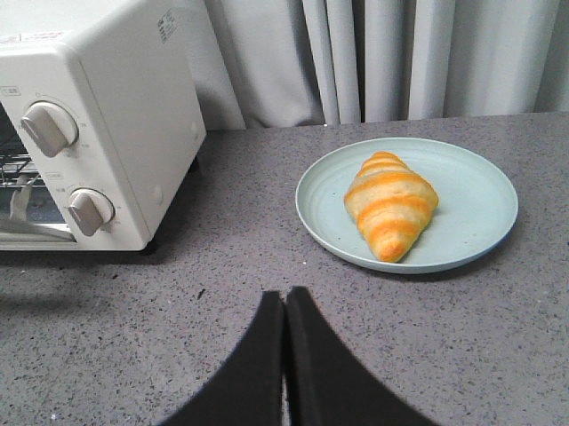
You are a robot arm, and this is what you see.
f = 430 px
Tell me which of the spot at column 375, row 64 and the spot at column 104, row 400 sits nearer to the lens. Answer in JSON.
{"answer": "spot at column 104, row 400"}
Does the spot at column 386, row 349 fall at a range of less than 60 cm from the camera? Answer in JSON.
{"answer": true}
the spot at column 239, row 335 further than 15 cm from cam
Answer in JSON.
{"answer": true}
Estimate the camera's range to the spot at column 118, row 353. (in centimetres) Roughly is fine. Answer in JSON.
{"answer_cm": 34}
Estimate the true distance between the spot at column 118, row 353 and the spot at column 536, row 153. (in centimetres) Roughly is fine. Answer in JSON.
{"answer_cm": 46}
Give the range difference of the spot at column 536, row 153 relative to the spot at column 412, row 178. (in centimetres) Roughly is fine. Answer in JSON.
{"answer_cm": 10}
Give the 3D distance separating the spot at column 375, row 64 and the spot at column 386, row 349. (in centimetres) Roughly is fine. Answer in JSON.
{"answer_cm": 37}
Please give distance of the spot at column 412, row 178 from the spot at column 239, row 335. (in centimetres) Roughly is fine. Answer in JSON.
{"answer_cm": 20}
